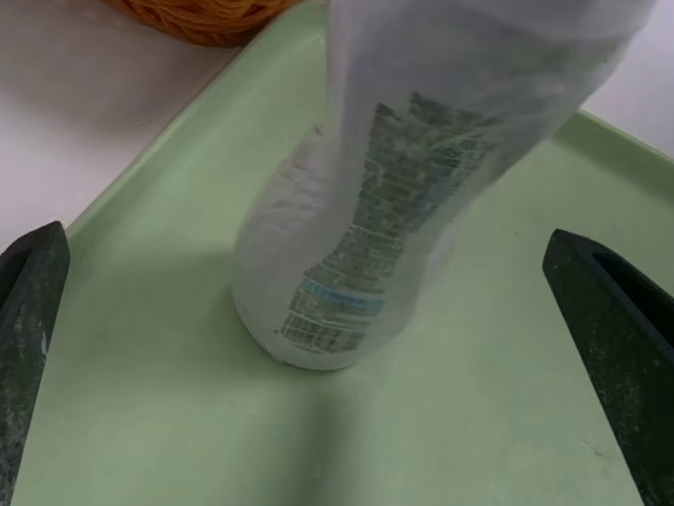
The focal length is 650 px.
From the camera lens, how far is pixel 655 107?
276 mm

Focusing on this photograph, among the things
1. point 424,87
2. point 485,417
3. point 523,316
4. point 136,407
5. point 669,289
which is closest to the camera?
point 424,87

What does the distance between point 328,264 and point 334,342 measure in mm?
32

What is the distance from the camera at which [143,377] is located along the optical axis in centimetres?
16.0

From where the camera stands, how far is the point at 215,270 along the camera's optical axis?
18.2cm

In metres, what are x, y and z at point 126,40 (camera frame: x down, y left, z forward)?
(-0.075, 0.074, 0.221)

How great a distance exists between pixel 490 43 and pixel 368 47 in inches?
0.65

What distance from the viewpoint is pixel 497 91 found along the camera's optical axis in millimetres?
87

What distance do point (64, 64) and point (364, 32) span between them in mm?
157

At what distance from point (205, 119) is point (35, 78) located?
0.059m

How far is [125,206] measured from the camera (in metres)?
0.182

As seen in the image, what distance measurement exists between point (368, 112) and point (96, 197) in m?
0.117

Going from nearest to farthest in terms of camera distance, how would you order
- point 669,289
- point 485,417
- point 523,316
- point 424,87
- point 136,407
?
point 424,87, point 136,407, point 485,417, point 523,316, point 669,289

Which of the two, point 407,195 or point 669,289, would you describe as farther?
point 669,289

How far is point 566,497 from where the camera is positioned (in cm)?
17.5

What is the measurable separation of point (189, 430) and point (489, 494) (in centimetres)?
7.8

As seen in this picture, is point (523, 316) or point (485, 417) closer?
point (485, 417)

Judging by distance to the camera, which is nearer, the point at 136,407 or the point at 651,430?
the point at 651,430

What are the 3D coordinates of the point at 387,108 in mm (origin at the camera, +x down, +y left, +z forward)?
(-21, -7, 94)

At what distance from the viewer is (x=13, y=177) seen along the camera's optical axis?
0.181 m

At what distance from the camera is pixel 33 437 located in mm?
145

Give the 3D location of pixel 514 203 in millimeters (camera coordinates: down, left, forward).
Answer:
(-17, -59, 226)

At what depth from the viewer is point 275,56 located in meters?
0.228
